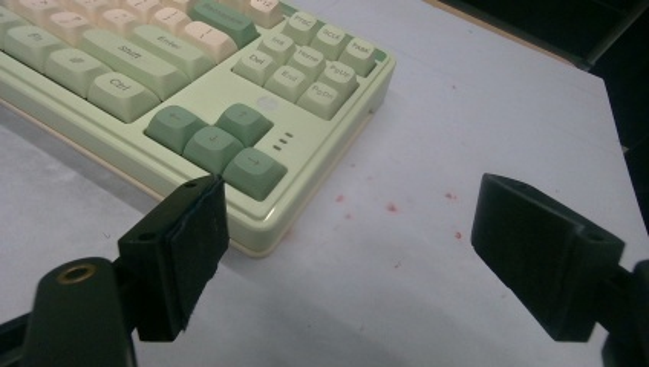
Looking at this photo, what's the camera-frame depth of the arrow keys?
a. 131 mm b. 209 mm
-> a.
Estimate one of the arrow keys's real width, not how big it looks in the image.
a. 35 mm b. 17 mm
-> b.
